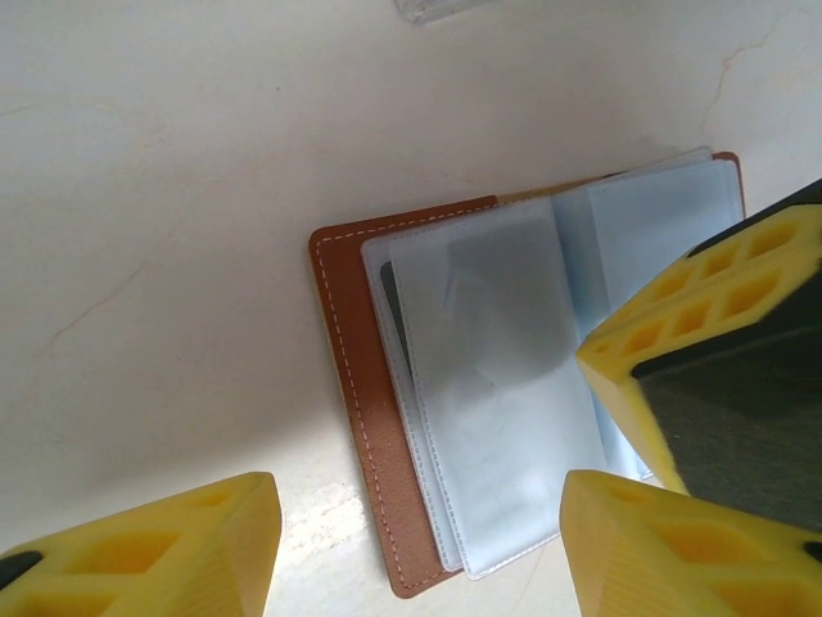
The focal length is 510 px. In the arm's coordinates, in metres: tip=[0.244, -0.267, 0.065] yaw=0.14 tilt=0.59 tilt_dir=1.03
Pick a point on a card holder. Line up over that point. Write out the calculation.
Card holder: at (488, 386)
Where the gripper would land: (349, 435)
Offset right in the image ≈ 0.041 m
Offset up in the image ≈ 0.011 m
Image right, in the arm's axes = (cos(yaw), sin(yaw)) = (cos(0.14), sin(0.14)) = (0.990, 0.140)
Image up, in the arm's axes = (-sin(yaw), cos(yaw)) = (-0.140, 0.990)
Move = offset right × image right + offset up × image up = 0.041 × (0.990, 0.140) + 0.011 × (-0.140, 0.990) = (0.039, 0.017) m
Target = tip + move = (0.244, -0.267) + (0.039, 0.017) = (0.283, -0.250) m
Distance to move = √(0.039² + 0.017²) = 0.043 m
Lined up to begin with (within 0.02 m)? 0.043 ≥ 0.02, so no
